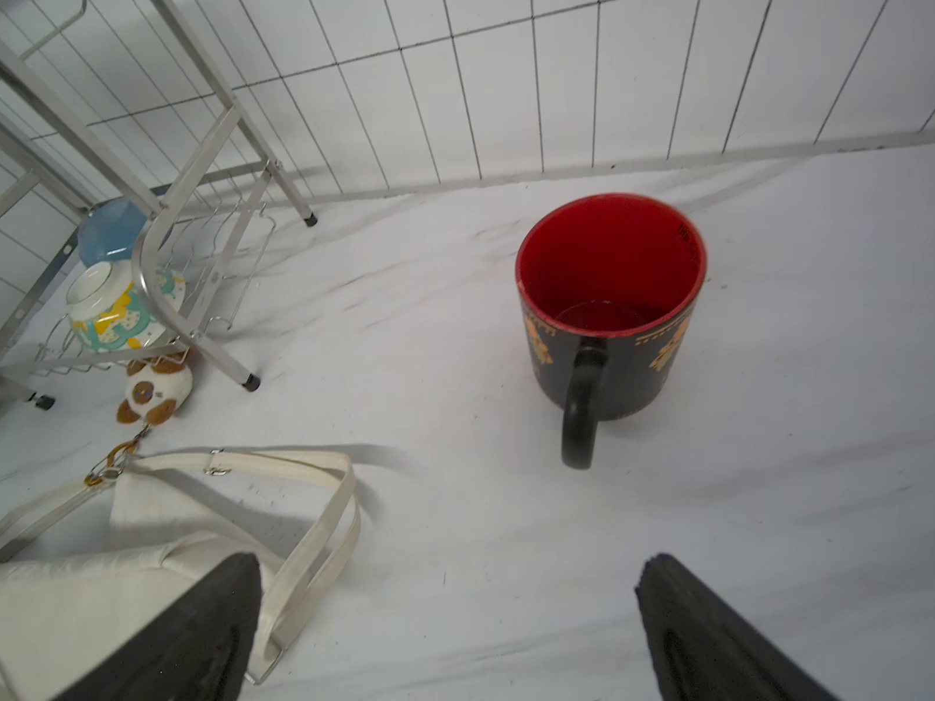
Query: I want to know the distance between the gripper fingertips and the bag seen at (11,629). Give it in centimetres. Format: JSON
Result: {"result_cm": 38.3}
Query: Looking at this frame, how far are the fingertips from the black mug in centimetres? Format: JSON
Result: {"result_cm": 23.8}
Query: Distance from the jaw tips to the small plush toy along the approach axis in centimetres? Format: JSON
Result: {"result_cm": 28.0}
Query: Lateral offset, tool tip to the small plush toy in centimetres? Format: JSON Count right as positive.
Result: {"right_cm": -29.9}
